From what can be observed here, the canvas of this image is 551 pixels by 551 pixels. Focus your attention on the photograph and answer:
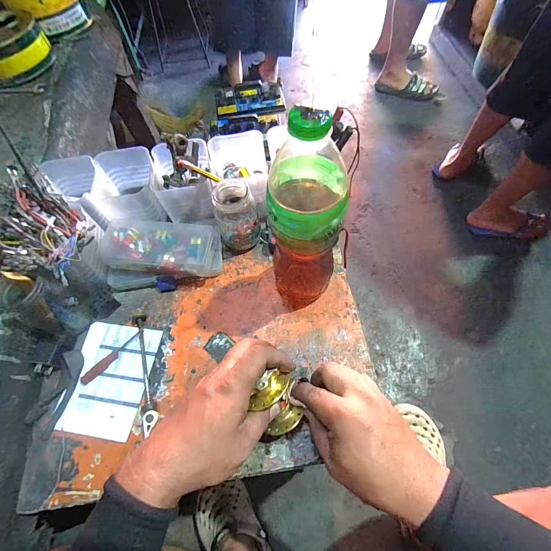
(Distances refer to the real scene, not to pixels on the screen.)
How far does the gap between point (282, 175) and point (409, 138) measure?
1.24m

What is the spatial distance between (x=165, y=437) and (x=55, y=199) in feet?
1.13

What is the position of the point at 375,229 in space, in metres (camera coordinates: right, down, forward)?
(0.358, -0.163, 1.070)

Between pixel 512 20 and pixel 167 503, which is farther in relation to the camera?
pixel 512 20

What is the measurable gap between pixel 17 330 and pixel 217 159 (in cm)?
36.6

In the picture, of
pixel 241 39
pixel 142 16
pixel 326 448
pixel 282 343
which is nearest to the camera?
pixel 326 448

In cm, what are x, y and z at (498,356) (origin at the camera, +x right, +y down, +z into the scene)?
(64.1, 23.1, 86.2)

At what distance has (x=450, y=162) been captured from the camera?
1.10 meters

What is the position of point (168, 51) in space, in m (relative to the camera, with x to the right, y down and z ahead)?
(-0.565, -1.182, 1.583)

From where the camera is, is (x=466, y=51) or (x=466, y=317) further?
(x=466, y=51)

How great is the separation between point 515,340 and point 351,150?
0.92m

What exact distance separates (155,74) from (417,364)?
5.724 feet

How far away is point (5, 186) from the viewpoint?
38.3 cm

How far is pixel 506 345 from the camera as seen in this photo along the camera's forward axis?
0.88m

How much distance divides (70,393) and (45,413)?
0.125ft

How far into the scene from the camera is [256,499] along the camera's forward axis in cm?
74.8

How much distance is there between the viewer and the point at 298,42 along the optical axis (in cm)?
167.3

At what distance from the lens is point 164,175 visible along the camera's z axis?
494mm

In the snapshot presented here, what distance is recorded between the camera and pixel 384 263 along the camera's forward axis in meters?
1.01

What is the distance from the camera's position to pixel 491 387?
0.82 meters

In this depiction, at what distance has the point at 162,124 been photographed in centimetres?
113.9

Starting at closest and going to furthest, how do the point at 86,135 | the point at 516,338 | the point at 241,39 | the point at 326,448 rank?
the point at 326,448, the point at 86,135, the point at 516,338, the point at 241,39

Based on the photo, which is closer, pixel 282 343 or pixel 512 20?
pixel 282 343
